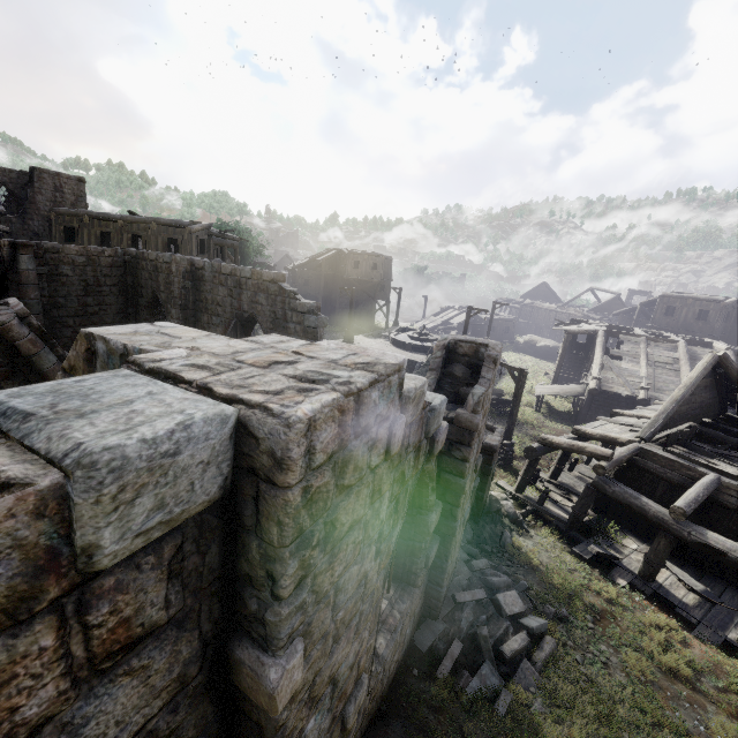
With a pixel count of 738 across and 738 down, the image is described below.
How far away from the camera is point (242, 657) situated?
77.9 inches

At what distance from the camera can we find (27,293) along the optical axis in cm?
1557

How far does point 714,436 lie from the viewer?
1495 cm

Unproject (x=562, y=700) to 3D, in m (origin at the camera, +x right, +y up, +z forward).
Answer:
(3.72, -6.39, 7.11)

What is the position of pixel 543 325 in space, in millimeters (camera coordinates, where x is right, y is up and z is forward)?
(25477, 6306, 53812)

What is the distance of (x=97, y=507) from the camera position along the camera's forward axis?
3.88 ft

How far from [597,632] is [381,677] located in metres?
6.38

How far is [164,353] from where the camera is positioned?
2.30 metres

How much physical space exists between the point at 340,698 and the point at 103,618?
2.58 metres

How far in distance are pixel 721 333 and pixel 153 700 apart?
42639mm

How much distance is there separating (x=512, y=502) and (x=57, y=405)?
50.2 ft

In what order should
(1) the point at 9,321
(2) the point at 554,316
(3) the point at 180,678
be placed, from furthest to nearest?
(2) the point at 554,316, (1) the point at 9,321, (3) the point at 180,678

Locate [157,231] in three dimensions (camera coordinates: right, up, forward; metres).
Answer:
(-13.31, 8.67, 23.22)

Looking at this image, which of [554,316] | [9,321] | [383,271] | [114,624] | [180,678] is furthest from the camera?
[554,316]

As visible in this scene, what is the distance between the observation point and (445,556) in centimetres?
757

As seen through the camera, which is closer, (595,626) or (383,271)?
(595,626)

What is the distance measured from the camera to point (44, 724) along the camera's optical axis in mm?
1262

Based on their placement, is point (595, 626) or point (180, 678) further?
point (595, 626)

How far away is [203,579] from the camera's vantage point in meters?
1.78

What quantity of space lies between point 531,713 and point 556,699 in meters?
0.70

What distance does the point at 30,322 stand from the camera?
1212 cm

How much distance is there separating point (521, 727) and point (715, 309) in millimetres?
37248

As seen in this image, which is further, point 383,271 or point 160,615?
point 383,271
